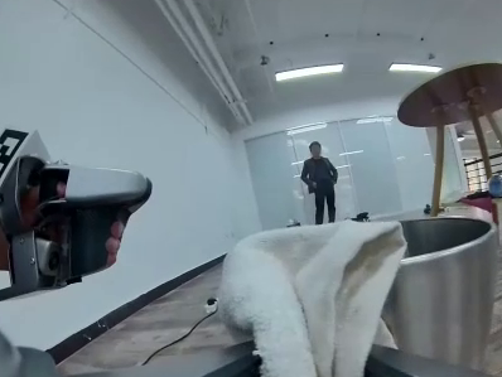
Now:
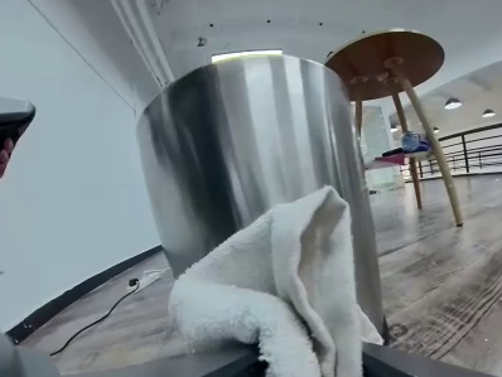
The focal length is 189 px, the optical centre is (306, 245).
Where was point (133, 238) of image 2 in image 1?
[204, 247]
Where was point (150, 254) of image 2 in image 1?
[218, 261]
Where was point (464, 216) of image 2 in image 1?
out of view
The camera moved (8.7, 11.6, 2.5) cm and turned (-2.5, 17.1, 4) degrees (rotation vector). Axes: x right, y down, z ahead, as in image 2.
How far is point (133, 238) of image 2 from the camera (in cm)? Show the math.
In image 1: (204, 247)
Lens distortion: too large to triangulate
Depth by eye ≈ 166.8 cm
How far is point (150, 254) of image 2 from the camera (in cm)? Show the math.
In image 1: (218, 261)
Lens distortion: too large to triangulate
Depth by eye ≈ 199.5 cm
